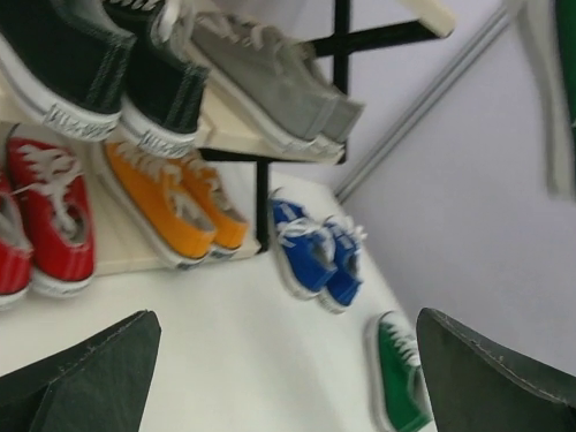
gripper aperture needed for the outer blue shoe at pixel x=302, y=242? A rough figure will do. Answer: roughly 99 mm
The outer blue shoe at pixel x=302, y=242 or the green shoe at pixel x=401, y=411: which one is nearer the camera? Answer: the green shoe
Length of the straight line joining the black shoe at pixel x=61, y=54 and the outer blue shoe at pixel x=302, y=242? A rough figure will do. Answer: roughly 520 mm
